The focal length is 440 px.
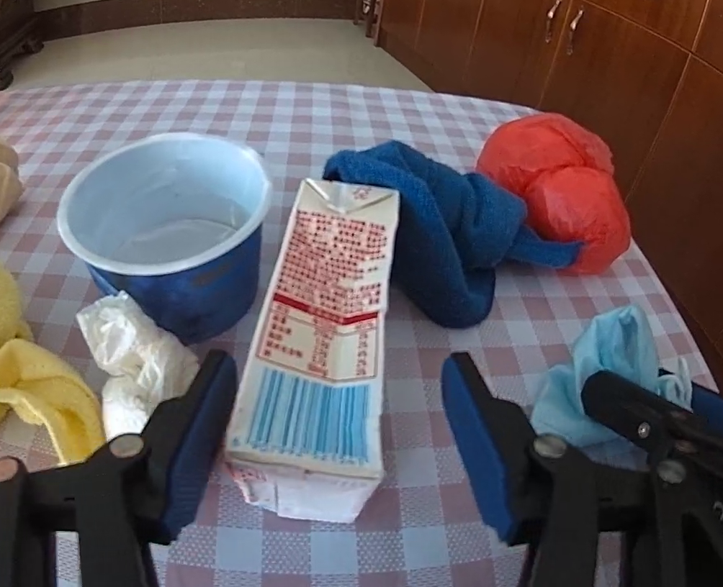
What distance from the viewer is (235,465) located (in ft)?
0.30

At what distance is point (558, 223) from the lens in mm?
204

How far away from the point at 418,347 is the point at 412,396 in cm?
2.3

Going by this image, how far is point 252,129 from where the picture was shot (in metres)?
0.28

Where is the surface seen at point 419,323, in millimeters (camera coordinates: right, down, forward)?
(24, 13, 184)

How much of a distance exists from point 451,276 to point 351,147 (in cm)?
14.6

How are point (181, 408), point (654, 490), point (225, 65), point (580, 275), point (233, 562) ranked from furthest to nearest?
point (225, 65)
point (580, 275)
point (233, 562)
point (181, 408)
point (654, 490)

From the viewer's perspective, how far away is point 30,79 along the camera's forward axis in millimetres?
1314

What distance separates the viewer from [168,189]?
179mm

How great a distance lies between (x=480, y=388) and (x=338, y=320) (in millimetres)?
43

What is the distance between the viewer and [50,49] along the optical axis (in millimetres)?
1584

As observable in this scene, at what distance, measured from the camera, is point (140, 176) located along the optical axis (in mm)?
167

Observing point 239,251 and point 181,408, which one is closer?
point 181,408

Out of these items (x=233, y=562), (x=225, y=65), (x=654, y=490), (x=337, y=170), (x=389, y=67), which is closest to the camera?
(x=654, y=490)

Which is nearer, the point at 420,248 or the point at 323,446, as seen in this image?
the point at 323,446

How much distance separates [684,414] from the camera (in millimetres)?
106

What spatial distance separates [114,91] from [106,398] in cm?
31.2

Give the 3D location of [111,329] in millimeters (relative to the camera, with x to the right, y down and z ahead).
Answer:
(-74, 13, 117)

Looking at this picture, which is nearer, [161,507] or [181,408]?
[161,507]

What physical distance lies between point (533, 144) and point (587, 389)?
0.14m

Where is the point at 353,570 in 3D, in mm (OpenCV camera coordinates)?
(-1, 85, 115)

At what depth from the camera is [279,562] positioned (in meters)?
0.11

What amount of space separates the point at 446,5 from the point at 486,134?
4.440 ft
